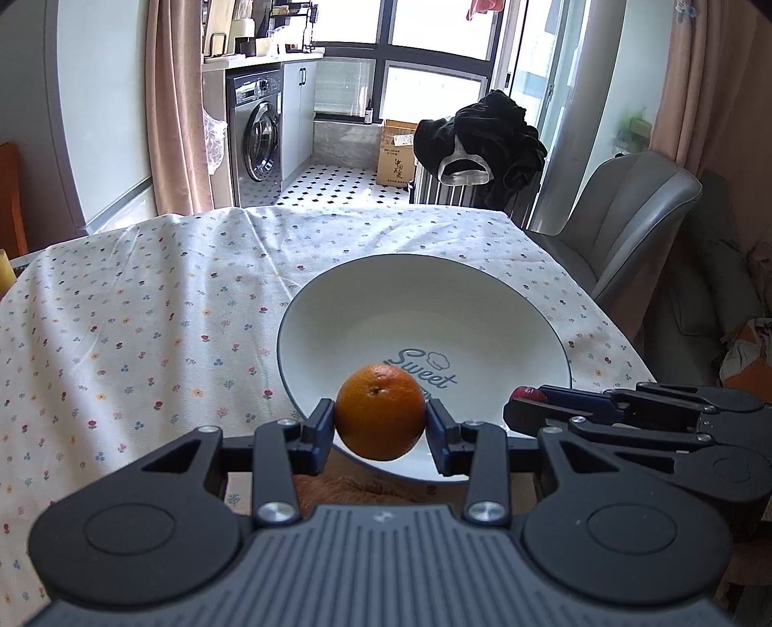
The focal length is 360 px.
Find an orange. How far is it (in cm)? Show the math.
Location: (379, 403)
Edges: (379, 363), (379, 460)
Size in the image = 460 - 363 = 97 px
Physical size ~ 3.8 cm
Depth = focal length * physical size / size in the image = 360 * 3.8 / 97 = 14.1 cm
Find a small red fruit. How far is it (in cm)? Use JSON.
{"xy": [526, 392], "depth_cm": 19.0}
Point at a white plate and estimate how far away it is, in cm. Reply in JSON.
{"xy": [438, 319], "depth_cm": 30.1}
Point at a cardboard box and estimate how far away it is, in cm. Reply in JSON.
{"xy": [395, 159], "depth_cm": 223.5}
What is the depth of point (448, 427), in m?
0.11
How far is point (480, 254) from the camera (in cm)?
40.2
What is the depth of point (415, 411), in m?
0.13
